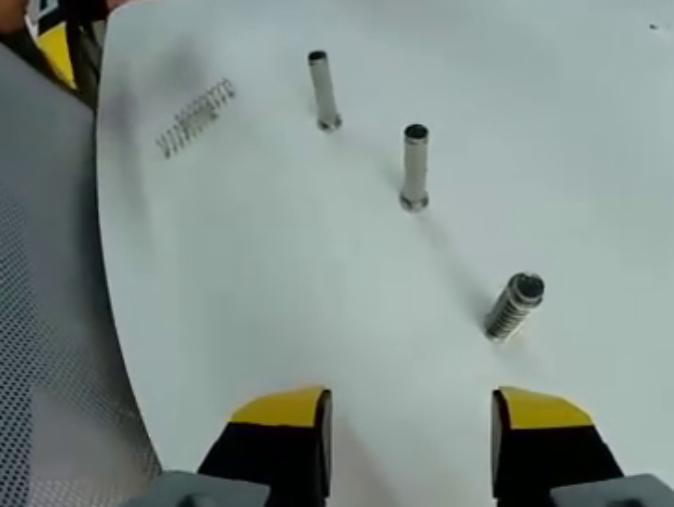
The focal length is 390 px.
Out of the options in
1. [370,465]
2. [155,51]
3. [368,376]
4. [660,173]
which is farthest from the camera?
[155,51]

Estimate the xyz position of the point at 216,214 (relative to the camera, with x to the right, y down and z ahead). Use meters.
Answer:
(-0.078, -0.024, 0.244)

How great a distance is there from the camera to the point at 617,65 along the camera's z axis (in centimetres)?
26.5

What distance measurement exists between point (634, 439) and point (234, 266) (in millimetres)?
241

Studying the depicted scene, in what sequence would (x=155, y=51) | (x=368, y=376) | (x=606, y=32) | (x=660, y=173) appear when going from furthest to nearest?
(x=155, y=51) > (x=606, y=32) > (x=660, y=173) > (x=368, y=376)

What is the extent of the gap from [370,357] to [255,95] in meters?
0.22

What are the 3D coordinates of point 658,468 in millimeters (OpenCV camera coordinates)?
(159, 121, 130)

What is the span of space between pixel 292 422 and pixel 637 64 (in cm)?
41.1

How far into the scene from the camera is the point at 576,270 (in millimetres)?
191

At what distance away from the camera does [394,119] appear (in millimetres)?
260

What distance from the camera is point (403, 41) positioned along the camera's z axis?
0.30m

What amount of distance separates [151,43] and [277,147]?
0.892ft

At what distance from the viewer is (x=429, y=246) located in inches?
8.37

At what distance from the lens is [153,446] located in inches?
7.52

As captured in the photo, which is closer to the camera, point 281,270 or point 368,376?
point 368,376

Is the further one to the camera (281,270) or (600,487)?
(281,270)

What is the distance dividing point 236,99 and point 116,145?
0.387 feet

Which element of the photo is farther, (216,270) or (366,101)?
(366,101)

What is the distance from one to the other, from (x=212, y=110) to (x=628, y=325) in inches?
12.93

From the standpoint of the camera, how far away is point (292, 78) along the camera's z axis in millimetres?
297

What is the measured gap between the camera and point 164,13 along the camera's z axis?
16.26 inches

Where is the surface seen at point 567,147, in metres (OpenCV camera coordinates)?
(0.157, -0.072, 0.229)

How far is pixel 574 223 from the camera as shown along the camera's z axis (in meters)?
0.20
